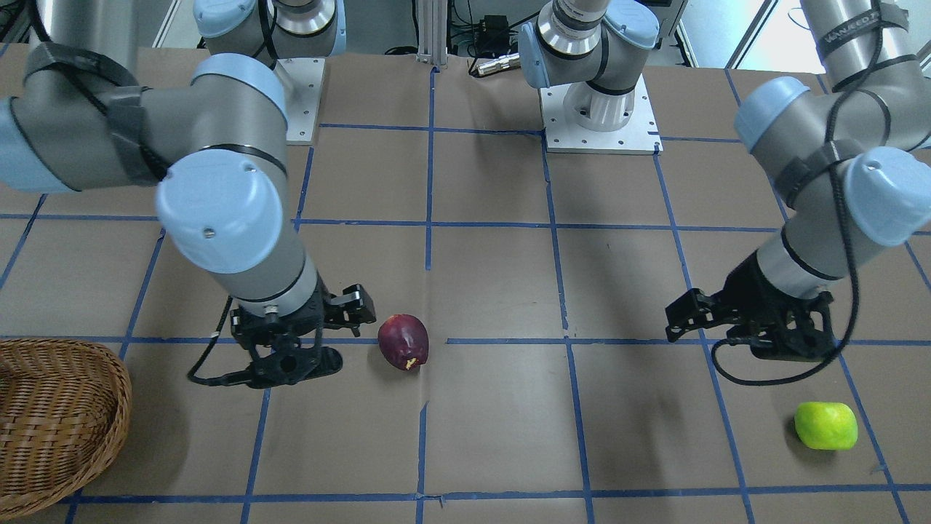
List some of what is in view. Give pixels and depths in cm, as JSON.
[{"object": "black power adapter box", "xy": [493, 33], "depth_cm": 224.2}, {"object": "silver metal cylinder", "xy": [501, 62], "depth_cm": 117.3}, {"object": "aluminium frame post", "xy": [432, 41], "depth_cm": 114.5}]
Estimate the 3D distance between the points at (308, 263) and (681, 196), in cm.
83.2
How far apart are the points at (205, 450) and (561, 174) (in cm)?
79.7
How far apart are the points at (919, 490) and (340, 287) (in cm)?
97.2
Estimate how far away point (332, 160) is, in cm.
103.7
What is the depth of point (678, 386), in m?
0.83
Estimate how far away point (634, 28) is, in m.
0.91
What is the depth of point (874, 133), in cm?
49.3
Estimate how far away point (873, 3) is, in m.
0.52
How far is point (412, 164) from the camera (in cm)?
103.8
